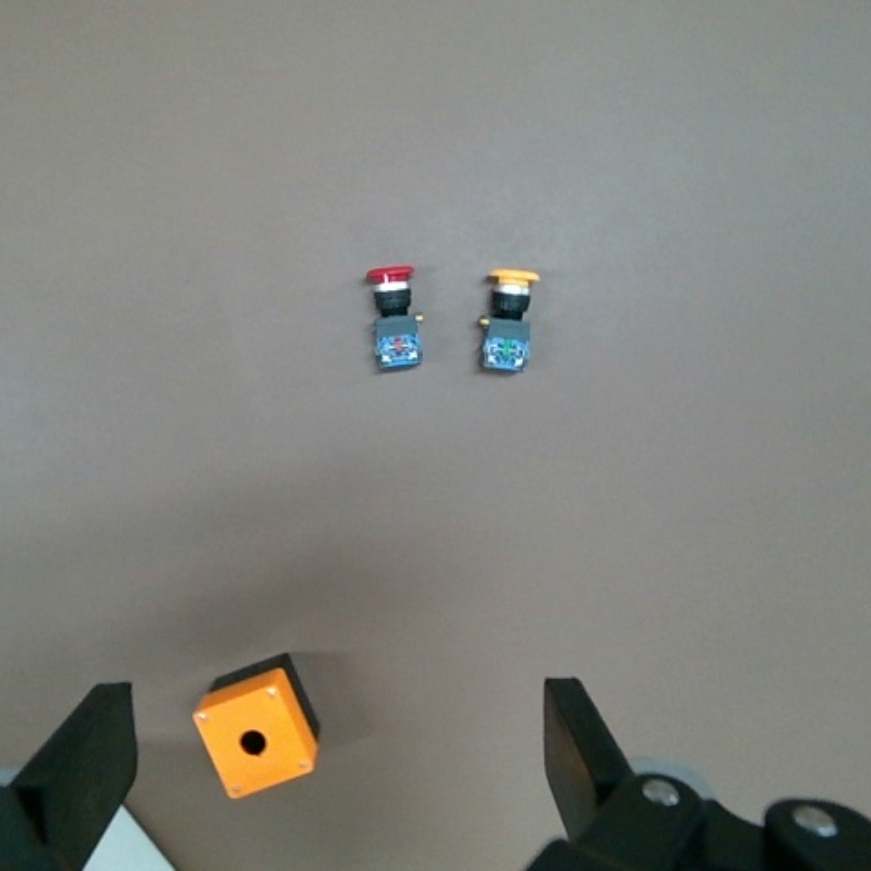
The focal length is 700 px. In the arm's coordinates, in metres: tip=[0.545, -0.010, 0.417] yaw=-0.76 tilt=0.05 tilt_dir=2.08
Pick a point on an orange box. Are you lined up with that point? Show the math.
Orange box: at (256, 728)
Where the gripper would land: (393, 459)
Offset right in the image ≈ -0.107 m
Offset up in the image ≈ -0.204 m
Image right, in the arm's axes = (cos(yaw), sin(yaw)) = (cos(-0.76), sin(-0.76)) = (0.725, -0.689)
Image up, in the arm's axes = (-sin(yaw), cos(yaw)) = (0.689, 0.725)
Move = offset right × image right + offset up × image up = -0.107 × (0.725, -0.689) + (-0.204) × (0.689, 0.725) = (-0.218, -0.074) m
New position = tip + move = (0.545, -0.010) + (-0.218, -0.074) = (0.327, -0.084) m
Distance to move = √((-0.218)² + (-0.074)²) = 0.230 m
Lined up (within 0.02 m)? 0.230 ≥ 0.02, so no
